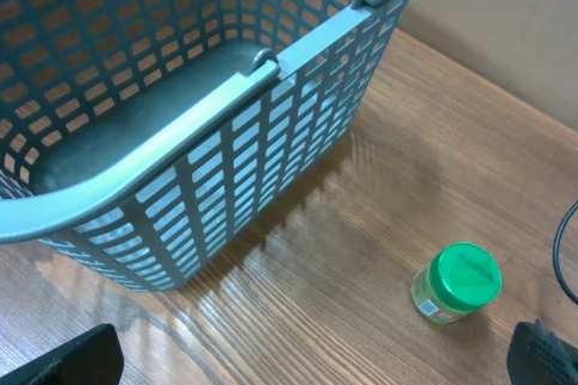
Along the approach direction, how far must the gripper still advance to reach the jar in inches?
9.2 in
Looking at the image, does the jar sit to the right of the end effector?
yes
